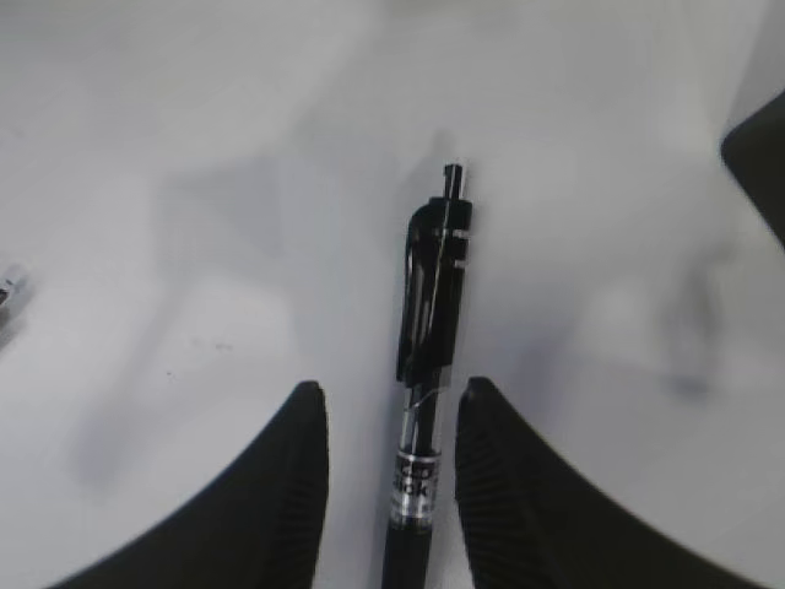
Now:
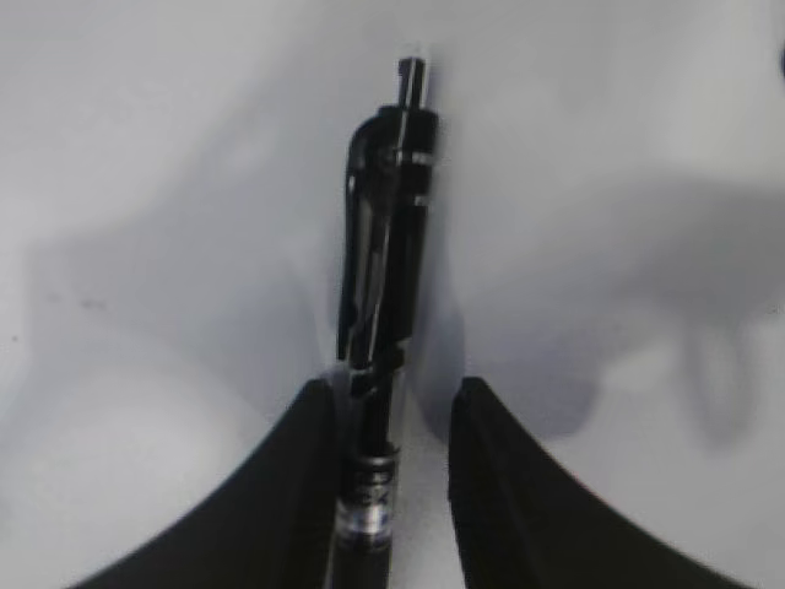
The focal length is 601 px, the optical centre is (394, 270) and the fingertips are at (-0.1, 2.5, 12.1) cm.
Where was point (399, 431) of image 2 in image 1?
[440, 438]
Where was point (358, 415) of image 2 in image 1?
[410, 424]
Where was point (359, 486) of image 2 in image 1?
[406, 478]
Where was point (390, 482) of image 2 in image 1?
[430, 479]
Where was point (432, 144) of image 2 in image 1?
[468, 223]
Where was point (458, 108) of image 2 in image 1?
[487, 197]
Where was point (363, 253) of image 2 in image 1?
[417, 303]
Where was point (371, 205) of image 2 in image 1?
[422, 268]
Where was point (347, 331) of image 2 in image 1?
[404, 360]
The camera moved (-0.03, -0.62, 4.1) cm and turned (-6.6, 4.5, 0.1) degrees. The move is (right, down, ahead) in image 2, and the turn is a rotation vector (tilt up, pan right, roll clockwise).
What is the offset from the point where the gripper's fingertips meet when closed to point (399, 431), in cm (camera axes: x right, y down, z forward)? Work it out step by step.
In image 1: (440, 438)
Lens distortion: small
Without the rotation = (440, 438) rotated by (6.6, -4.5, -0.1) degrees = (392, 365)
Disparity in y = 365 − 431 = -66 px
Pixels from centre = 365 − 270 = 95 px
Depth = (focal length × move down − pixels from centre × move ahead) ÷ disparity = (601 × (-0.62) − 95 × 4.1) ÷ (-66) = (-372.62 − 389.5) ÷ (-66) = -762.12 ÷ (-66) = 11.5 cm
Right of the camera = (x − centre x) × depth ÷ focal length = (399 − 394) × 11.5 ÷ 601 = 0.1 cm
Down from the camera = (y − centre y) × depth ÷ focal length = (431 − 270) × 11.5 ÷ 601 = 3.1 cm
From the fingertips = (right, down, depth) − fingertips = (0.1, 3.1, 11.5) − (-0.1, 2.5, 12.1) = (0.2, 0.6, -0.6) cm
Would the fingertips close on that exact spot? yes
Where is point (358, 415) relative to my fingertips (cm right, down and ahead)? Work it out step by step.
In image 1: (410, 424)
Lens distortion: small
Without the rotation = (410, 424) rotated by (6.6, -4.5, -0.1) degrees = (363, 352)
Disparity in y = 352 − 415 = -63 px
Pixels from centre = 352 − 270 = 82 px
Depth = (focal length × move down − pixels from centre × move ahead) ÷ disparity = (601 × (-0.62) − 82 × 4.1) ÷ (-63) = (-372.62 − 336.2) ÷ (-63) = -708.82 ÷ (-63) = 11.3 cm
Right of the camera = (x − centre x) × depth ÷ focal length = (358 − 394) × 11.3 ÷ 601 = -0.7 cm
Down from the camera = (y − centre y) × depth ÷ focal length = (415 − 270) × 11.3 ÷ 601 = 2.7 cm
From the fingertips = (right, down, depth) − fingertips = (-0.7, 2.7, 11.3) − (-0.1, 2.5, 12.1) = (-0.6, 0.2, -0.8) cm
Would the fingertips close on that exact spot? yes
